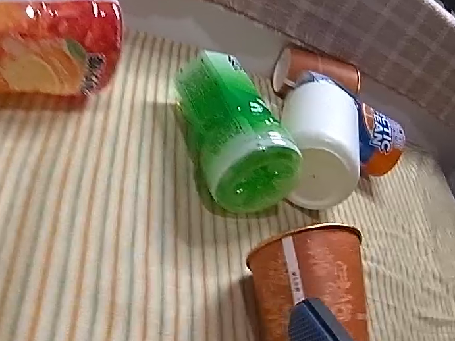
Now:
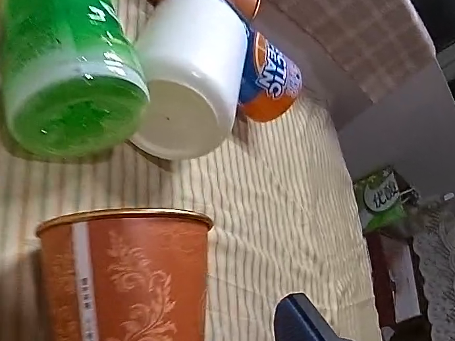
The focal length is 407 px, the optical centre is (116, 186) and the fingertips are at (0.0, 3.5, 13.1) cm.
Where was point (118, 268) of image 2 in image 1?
[315, 262]
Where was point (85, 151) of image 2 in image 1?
[262, 207]
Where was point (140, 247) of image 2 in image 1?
[326, 247]
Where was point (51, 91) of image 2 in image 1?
[241, 161]
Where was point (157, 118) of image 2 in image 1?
[306, 178]
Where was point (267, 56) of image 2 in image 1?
[374, 121]
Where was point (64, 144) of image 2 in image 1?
[250, 201]
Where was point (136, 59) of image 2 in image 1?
[289, 133]
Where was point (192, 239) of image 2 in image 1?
[354, 244]
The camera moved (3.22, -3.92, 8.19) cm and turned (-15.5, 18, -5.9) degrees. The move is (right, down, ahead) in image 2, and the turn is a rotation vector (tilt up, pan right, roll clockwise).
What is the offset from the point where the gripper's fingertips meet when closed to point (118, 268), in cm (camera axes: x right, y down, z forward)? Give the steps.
In image 1: (315, 262)
Lens distortion: too large to triangulate
Depth ≈ 13.6 cm
Right of the camera = (x - centre x) × depth / focal length = (118 - 116) × 13.6 / 407 = 0.1 cm
Down from the camera = (y - centre y) × depth / focal length = (268 - 186) × 13.6 / 407 = 2.7 cm
From the fingertips = (right, down, depth) - fingertips = (0.1, 2.7, 13.6) - (0.0, 3.5, 13.1) = (0.1, -0.8, 0.5) cm
If I closed now, would that point be between the fingertips? maybe
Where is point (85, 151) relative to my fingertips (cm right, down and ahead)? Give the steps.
In image 1: (262, 207)
Lens distortion: too large to triangulate
Depth ≈ 21.0 cm
Right of the camera = (x - centre x) × depth / focal length = (85 - 116) × 21.0 / 407 = -1.6 cm
Down from the camera = (y - centre y) × depth / focal length = (151 - 186) × 21.0 / 407 = -1.8 cm
From the fingertips = (right, down, depth) - fingertips = (-1.6, -1.8, 21.0) - (0.0, 3.5, 13.1) = (-1.6, -5.3, 7.9) cm
If I closed now, would that point be between the fingertips? no
